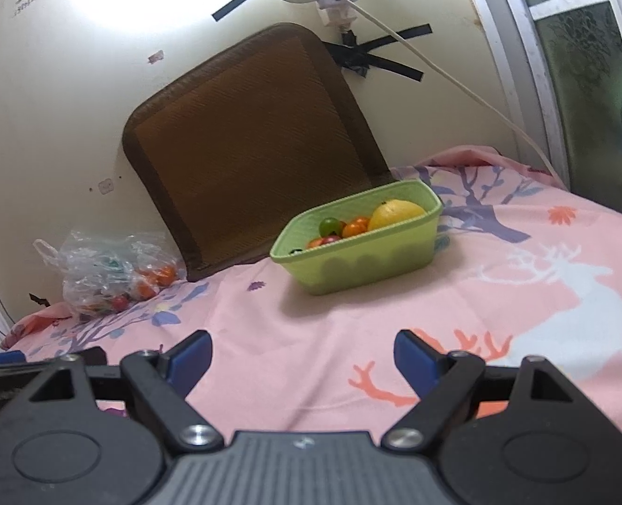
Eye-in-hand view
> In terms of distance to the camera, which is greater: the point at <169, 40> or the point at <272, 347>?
point at <169, 40>
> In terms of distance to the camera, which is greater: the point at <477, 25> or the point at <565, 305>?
point at <477, 25>
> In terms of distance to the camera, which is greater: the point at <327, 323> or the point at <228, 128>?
point at <228, 128>
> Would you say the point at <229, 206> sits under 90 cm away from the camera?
Yes.
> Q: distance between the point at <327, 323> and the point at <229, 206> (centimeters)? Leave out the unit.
35.1
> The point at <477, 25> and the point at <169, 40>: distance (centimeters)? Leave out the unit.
53.5
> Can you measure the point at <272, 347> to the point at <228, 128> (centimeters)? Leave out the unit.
38.0
